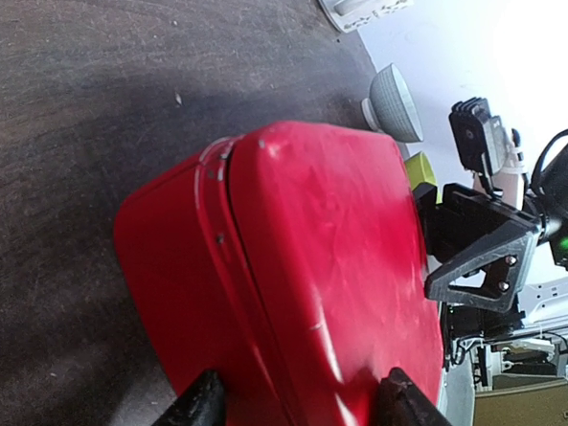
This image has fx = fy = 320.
depth to pixel (178, 104)	14.8 centimeters
distance from camera to pixel (32, 283)	7.8 centimeters
line length pixel (259, 374) to pixel (178, 104)	12.7 centimeters
camera-to-pixel (182, 339) distance	9.3 centimeters
viewer distance to pixel (32, 86)	8.8 centimeters
pixel (37, 211) observed depth	8.5 centimeters
range to pixel (259, 374)	7.9 centimeters
